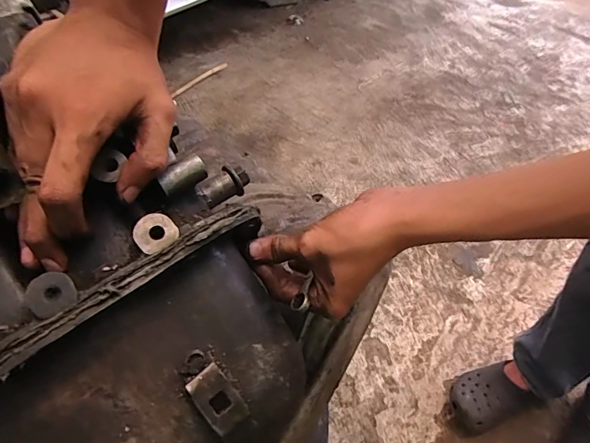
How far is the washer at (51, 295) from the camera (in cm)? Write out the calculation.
Edge pixels: (27, 306), (73, 281)
True span: about 2.7 cm
Span in pixels = sqrt((73 - 27)^2 + (306 - 281)^2) = 52 px
Focal length: about 400 px
Depth = focal length * true span / span in pixels = 400 * 2.7 / 52 = 20.8 cm
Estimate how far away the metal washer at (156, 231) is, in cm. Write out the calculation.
Edge pixels: (136, 245), (171, 220)
True span: about 2.5 cm
Span in pixels = sqrt((171 - 136)^2 + (245 - 220)^2) = 43 px
Depth = focal length * true span / span in pixels = 400 * 2.5 / 43 = 23.3 cm
